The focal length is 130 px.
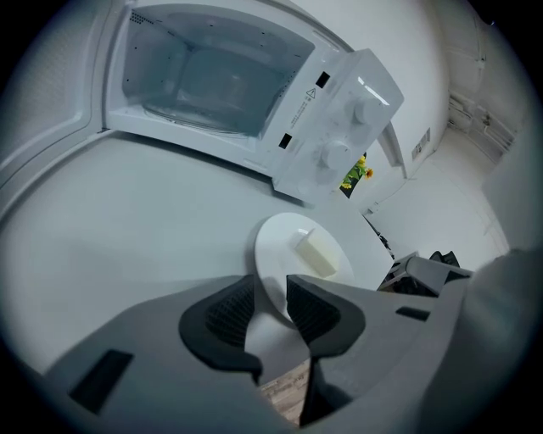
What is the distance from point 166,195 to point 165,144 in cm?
13.5

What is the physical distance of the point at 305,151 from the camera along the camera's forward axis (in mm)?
160

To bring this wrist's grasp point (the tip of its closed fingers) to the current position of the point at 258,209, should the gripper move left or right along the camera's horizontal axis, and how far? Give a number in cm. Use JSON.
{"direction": "left", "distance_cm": 2.5}

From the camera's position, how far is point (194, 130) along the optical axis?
0.15m

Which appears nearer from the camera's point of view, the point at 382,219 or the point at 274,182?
the point at 274,182

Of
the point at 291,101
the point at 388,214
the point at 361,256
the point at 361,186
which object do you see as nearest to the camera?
the point at 291,101

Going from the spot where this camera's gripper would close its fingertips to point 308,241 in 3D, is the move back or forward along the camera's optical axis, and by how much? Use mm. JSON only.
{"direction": "forward", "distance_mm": 33}

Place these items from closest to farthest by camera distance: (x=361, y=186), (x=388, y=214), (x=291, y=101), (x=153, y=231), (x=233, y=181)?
(x=153, y=231) → (x=291, y=101) → (x=233, y=181) → (x=361, y=186) → (x=388, y=214)

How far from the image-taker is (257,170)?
0.21 meters

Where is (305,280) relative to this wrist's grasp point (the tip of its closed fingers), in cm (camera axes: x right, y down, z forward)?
(1.8, -0.5, -2.4)

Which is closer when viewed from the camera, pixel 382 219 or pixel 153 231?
pixel 153 231

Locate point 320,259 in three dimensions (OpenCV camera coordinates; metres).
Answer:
(0.059, 0.053, 0.142)

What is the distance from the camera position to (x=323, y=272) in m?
0.14

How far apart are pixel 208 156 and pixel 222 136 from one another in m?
0.05

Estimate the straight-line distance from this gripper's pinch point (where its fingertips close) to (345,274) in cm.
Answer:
11.6

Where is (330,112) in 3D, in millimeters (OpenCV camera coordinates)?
(72, -125, 122)

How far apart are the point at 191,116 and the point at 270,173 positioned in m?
0.20

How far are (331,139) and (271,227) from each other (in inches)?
5.53

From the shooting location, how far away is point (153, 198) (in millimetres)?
108

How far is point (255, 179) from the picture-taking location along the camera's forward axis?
0.748 ft

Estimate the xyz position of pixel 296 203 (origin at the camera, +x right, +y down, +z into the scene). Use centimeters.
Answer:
(4.9, -2.2, 23.7)

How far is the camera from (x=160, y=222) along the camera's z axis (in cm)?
9.9

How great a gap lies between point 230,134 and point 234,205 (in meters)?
0.14

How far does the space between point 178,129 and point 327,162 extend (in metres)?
0.22

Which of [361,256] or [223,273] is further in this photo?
[361,256]

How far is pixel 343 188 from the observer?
3.441 ft

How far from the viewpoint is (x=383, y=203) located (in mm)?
2244
